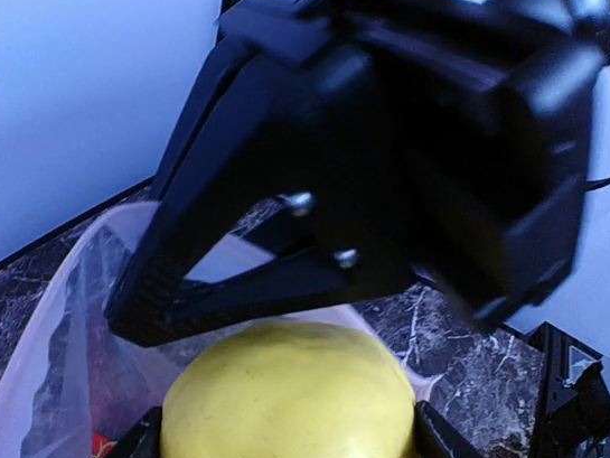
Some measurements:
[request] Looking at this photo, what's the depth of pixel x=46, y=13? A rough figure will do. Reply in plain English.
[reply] Pixel x=46, y=13 is at a depth of 33 centimetres.
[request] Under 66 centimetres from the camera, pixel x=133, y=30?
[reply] Yes.
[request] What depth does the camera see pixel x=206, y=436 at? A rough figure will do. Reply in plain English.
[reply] Seen from the camera, pixel x=206, y=436 lies at a depth of 7 centimetres.
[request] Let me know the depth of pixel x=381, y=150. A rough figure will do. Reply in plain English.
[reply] The distance from the camera to pixel x=381, y=150 comes out to 6 centimetres.
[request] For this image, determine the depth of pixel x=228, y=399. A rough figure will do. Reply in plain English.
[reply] In this image, the depth of pixel x=228, y=399 is roughly 7 centimetres.
